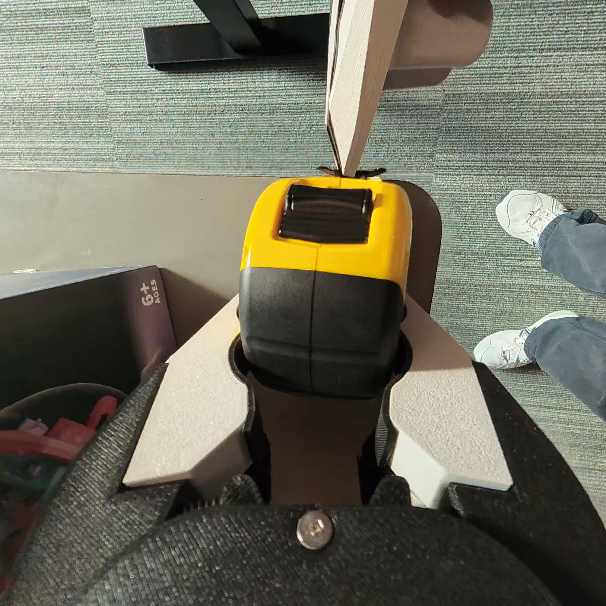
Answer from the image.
the surface at (587, 347) distance to camera: 22.4 inches
farther one between the surface at (169, 248) and the surface at (187, 165): the surface at (187, 165)
shallower of the surface at (355, 127) and the surface at (437, 300): the surface at (355, 127)
